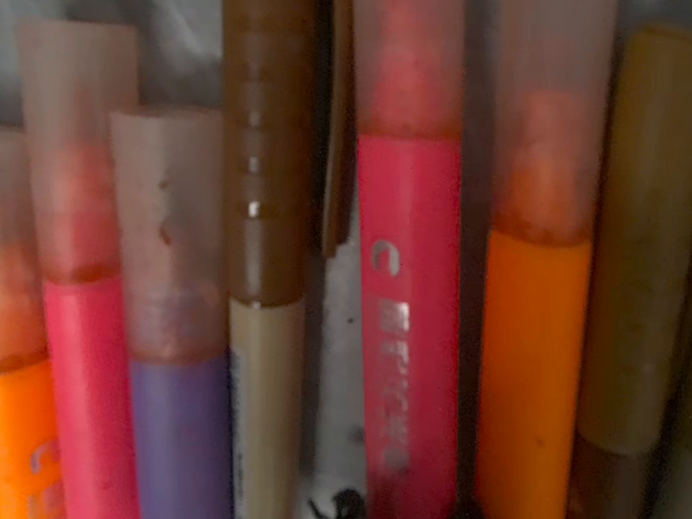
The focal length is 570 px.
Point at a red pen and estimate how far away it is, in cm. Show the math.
Position in the image: (393, 177)
Edges: (361, 264), (458, 266)
Span in the image = √((458 − 361)² + (266 − 264)²) = 97 px
Actual span ≈ 1.4 cm
Distance from the camera = focal length × actual span / span in the image = 570 × 1.4 / 97 = 8.2 cm
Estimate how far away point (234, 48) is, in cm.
7.8
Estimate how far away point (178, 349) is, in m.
0.091
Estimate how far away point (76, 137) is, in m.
0.084
